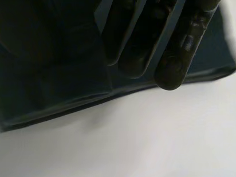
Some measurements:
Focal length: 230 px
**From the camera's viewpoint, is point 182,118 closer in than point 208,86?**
Yep

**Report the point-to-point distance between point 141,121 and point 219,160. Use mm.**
121 mm

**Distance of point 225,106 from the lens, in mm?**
320 mm

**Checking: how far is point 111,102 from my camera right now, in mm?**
213 mm

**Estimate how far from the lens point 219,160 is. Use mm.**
278 mm

